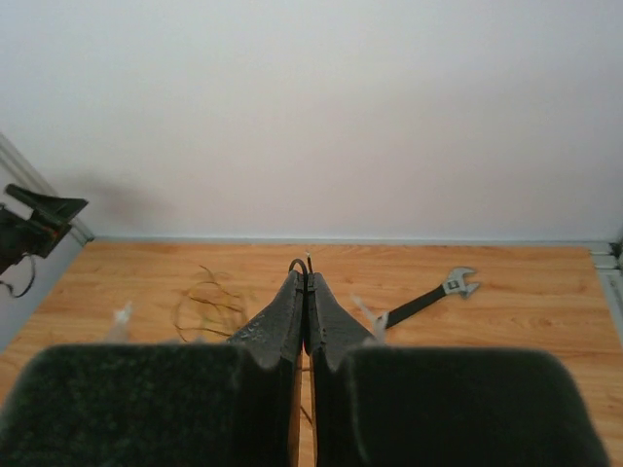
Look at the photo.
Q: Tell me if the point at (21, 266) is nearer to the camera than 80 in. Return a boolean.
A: true
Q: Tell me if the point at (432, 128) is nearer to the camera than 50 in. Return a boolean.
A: true
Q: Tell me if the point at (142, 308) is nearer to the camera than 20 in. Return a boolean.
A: false
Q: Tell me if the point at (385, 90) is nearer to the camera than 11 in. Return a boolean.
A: false
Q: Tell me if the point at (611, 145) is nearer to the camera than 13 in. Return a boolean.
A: false
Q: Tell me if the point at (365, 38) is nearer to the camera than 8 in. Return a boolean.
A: false
